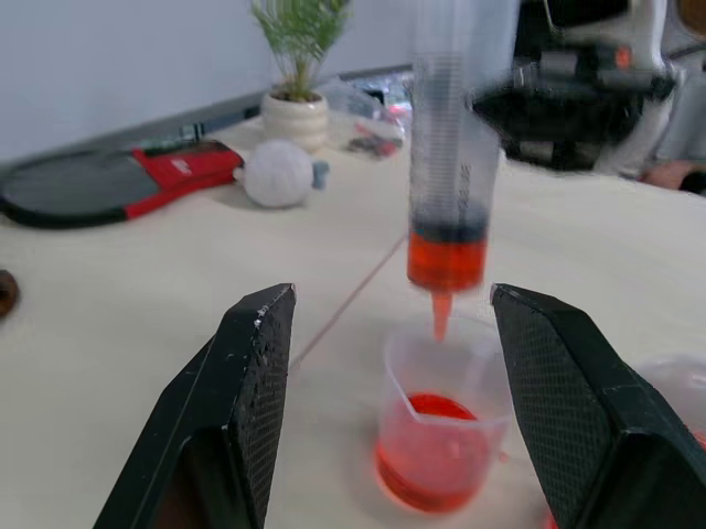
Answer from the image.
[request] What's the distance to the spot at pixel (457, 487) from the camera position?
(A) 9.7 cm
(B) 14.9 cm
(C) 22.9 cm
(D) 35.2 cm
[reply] C
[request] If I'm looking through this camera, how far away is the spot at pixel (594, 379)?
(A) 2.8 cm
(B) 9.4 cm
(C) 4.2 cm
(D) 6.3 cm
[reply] D
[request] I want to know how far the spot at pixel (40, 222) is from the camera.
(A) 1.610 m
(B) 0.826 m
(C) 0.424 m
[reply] C
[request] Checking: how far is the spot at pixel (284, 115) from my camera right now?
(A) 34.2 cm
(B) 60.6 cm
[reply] B
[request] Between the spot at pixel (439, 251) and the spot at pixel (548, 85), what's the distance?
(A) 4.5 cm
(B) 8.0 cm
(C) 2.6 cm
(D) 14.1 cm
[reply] B
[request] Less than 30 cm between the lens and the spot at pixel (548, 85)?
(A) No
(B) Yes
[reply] B
